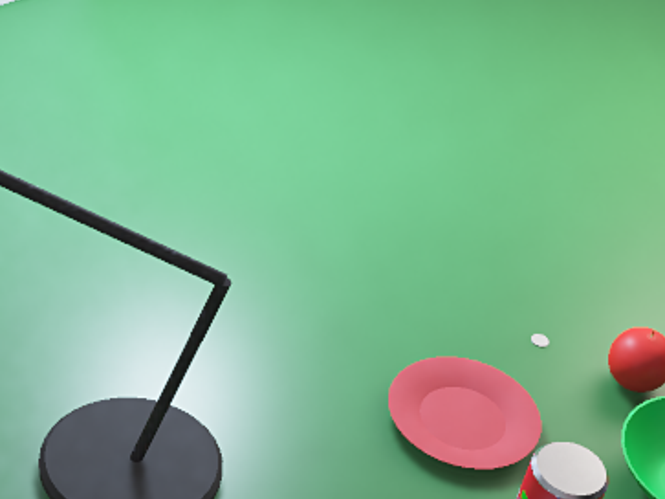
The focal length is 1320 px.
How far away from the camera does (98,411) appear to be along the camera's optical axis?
1262 mm

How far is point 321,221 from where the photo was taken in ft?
5.236

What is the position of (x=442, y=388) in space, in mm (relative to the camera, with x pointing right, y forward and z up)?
(116, 1391, -147)

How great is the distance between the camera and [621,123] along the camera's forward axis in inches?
75.37

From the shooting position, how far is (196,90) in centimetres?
177.5

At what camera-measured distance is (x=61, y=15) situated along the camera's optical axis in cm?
186.2

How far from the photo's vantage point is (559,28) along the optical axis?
2.118 m

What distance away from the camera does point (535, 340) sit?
58.42 inches

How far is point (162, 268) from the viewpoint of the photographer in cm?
147.4

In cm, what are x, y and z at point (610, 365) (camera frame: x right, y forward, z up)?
(30.7, 143.2, -12.8)

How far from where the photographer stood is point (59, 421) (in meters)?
1.249
